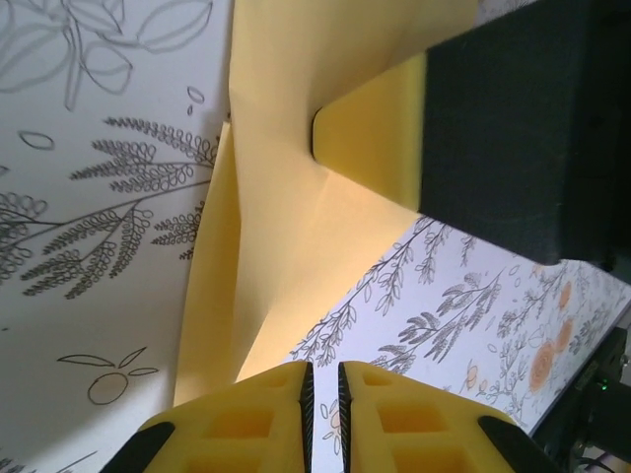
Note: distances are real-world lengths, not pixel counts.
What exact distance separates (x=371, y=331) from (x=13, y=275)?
11.4 cm

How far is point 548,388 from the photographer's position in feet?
0.990

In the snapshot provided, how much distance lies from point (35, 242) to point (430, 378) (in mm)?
169

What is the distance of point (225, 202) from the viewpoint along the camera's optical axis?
10.2 centimetres

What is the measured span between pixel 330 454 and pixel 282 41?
145 millimetres

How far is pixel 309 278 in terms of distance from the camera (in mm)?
125

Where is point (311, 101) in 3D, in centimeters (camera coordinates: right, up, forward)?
(-0.2, 4.0, 11.3)

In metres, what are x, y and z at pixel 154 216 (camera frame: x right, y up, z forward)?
(-0.039, 0.005, 0.092)

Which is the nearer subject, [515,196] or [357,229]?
[515,196]

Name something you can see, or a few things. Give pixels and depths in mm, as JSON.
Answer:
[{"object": "paper", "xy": [287, 198], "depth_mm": 114}]

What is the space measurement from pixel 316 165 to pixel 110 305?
0.224 ft

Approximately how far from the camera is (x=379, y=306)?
0.494 ft

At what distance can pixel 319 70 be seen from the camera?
0.113 m

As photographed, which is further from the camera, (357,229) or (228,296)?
(357,229)

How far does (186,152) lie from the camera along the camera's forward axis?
0.307ft

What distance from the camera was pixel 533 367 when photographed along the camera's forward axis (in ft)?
0.890

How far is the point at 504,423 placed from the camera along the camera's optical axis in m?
0.062

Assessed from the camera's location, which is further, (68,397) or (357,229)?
(357,229)
